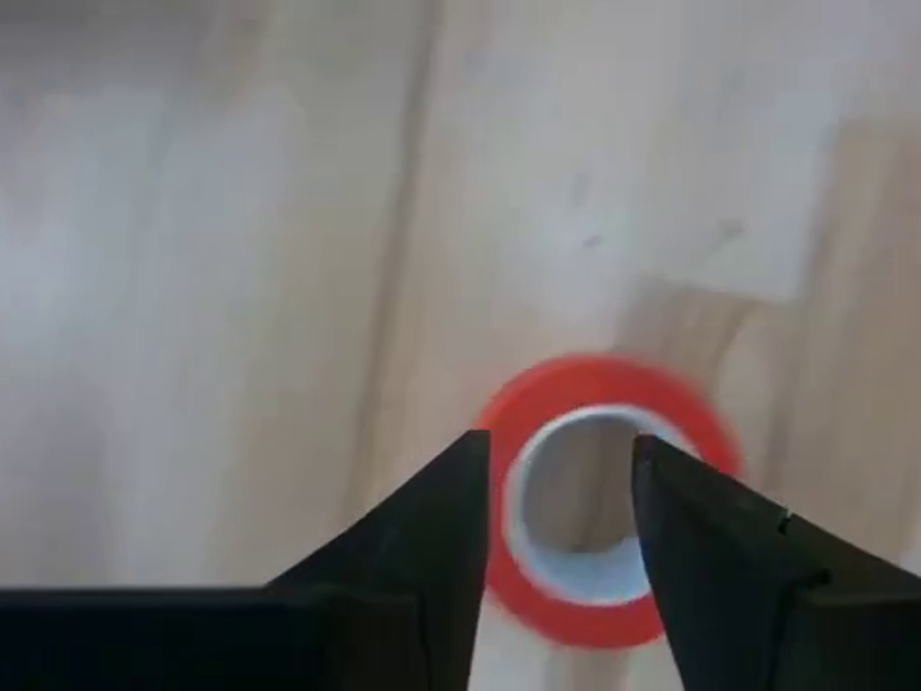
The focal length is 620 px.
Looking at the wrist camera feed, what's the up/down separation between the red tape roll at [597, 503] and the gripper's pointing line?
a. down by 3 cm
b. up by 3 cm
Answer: a
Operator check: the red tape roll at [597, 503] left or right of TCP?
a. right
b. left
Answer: a
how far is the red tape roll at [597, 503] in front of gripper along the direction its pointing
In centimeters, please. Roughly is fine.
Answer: 3 cm
